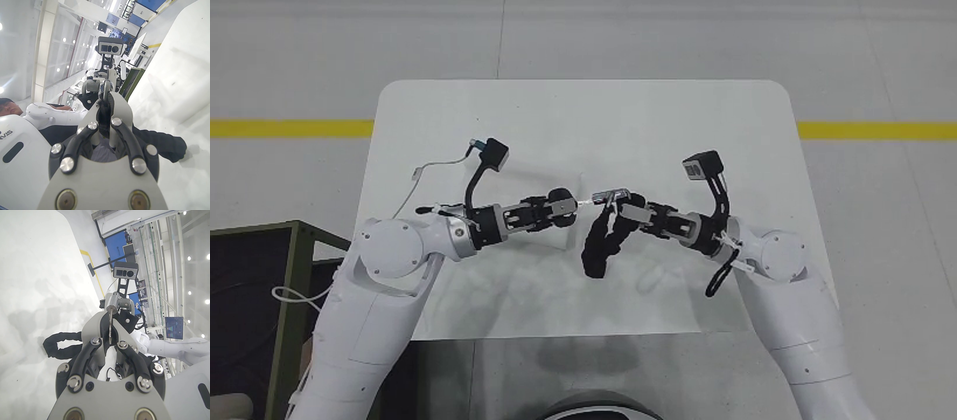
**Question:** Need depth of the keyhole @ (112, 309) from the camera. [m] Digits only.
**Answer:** 0.16

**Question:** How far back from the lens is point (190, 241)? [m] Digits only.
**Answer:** 3.03

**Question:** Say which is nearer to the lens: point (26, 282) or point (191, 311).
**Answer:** point (26, 282)

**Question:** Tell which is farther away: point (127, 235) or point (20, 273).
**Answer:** point (127, 235)

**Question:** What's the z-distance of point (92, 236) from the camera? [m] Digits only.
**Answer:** 2.89

